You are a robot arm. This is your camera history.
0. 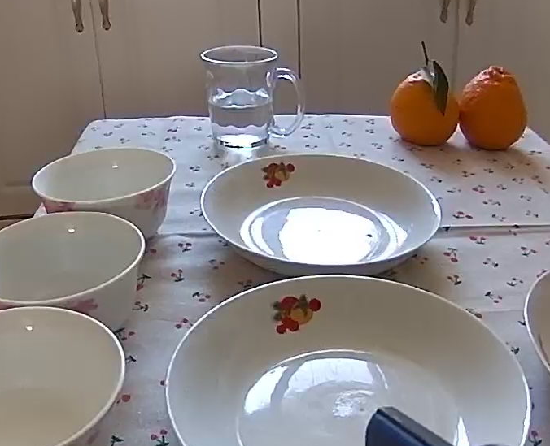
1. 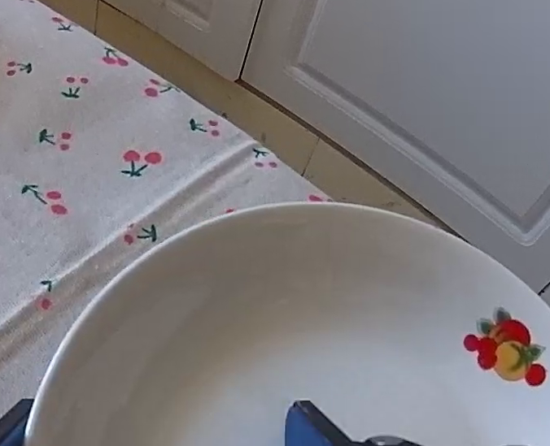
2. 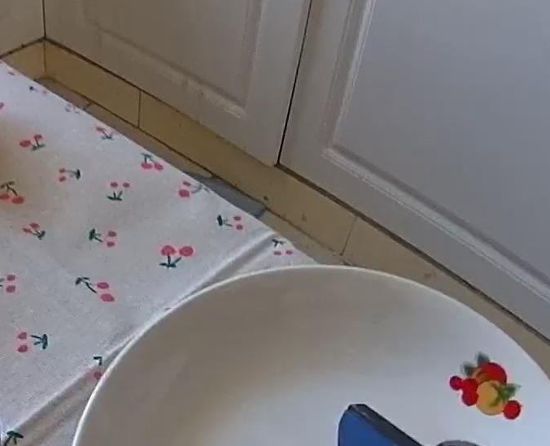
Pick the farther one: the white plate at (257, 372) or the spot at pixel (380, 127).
The spot at pixel (380, 127) is further away.
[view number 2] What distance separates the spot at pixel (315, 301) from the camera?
About 22.4 cm from the camera.
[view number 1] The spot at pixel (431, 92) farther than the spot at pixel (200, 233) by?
My estimate is 64.1 cm.
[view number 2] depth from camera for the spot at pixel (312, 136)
Estimated at 97.3 cm.
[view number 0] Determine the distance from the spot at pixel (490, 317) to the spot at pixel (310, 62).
Just about 106.6 cm.
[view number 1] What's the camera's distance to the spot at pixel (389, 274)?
Roughly 18.4 cm from the viewpoint.
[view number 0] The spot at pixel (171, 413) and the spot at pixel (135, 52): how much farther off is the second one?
By about 105.1 cm.
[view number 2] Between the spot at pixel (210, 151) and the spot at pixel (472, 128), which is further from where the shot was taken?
the spot at pixel (210, 151)
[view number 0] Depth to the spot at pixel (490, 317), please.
It's roughly 38.6 cm from the lens.
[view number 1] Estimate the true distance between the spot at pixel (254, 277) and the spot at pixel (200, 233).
Straight line: 2.1 cm.
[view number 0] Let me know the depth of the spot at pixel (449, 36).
The depth is 135.7 cm.
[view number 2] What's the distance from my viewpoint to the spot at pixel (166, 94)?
The depth is 111.7 cm.
